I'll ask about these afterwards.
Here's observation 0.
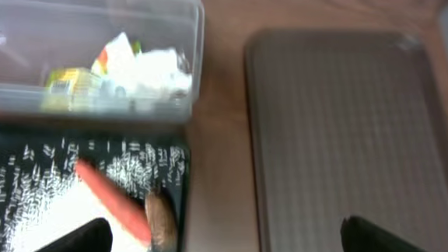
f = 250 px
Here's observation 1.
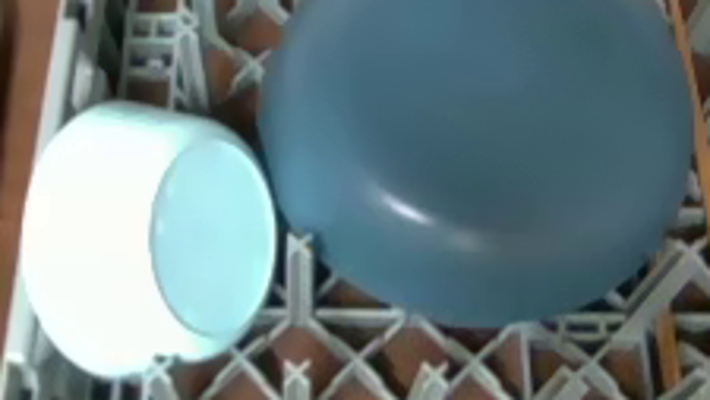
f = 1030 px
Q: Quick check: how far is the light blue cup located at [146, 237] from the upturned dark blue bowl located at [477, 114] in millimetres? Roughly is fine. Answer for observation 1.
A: I'd say 147 mm.
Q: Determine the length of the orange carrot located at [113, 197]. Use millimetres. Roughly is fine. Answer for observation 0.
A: Estimated 125 mm.
